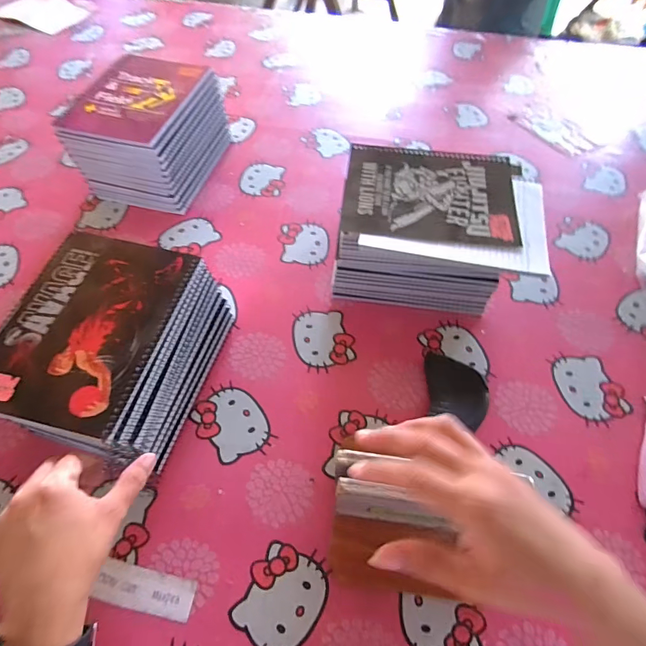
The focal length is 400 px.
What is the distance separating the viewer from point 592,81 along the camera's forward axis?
2.600 feet

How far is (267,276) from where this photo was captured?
54.9 cm

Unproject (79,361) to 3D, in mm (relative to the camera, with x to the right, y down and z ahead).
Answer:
(-217, 34, 354)

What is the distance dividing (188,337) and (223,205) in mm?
279

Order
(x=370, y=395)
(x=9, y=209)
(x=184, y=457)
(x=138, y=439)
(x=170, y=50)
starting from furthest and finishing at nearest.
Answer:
(x=170, y=50)
(x=9, y=209)
(x=370, y=395)
(x=184, y=457)
(x=138, y=439)

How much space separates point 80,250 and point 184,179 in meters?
0.234

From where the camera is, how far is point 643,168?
643 millimetres

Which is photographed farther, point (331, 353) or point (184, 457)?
point (331, 353)

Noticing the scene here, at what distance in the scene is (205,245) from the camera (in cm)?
57.8

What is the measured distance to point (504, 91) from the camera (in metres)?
0.798

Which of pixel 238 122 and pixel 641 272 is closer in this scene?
pixel 641 272

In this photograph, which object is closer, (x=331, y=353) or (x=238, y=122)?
(x=331, y=353)

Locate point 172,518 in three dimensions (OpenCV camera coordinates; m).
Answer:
(-0.149, 0.194, 0.394)

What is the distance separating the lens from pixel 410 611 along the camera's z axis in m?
0.357

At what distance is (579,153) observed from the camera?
0.686m

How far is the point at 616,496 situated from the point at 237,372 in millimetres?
421

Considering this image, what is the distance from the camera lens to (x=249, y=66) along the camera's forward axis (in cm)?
83.8

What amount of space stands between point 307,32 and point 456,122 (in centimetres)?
45.6

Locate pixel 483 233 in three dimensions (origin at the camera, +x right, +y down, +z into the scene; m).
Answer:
(0.177, -0.098, 0.437)

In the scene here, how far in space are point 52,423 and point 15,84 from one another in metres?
0.826

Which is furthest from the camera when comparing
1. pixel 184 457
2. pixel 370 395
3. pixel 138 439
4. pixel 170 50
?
pixel 170 50

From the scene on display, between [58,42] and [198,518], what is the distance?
1065 mm

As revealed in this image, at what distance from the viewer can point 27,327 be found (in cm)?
37.1
